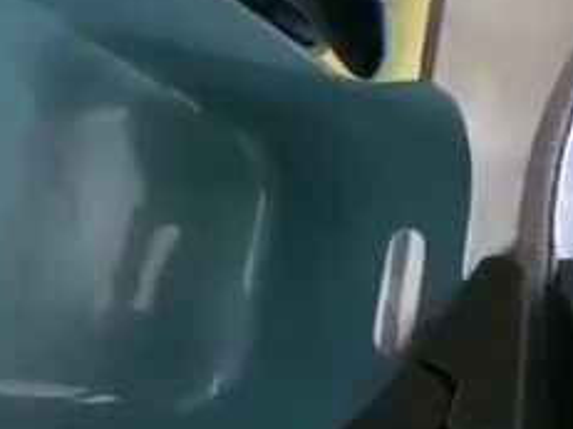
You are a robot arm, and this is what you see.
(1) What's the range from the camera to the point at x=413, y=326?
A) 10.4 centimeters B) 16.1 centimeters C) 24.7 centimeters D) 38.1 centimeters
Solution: D)
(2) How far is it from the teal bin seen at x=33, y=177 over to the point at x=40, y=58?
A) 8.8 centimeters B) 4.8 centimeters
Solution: B)
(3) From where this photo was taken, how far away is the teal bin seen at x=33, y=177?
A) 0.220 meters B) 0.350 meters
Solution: B)
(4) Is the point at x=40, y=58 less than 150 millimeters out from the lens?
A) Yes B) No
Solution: B)
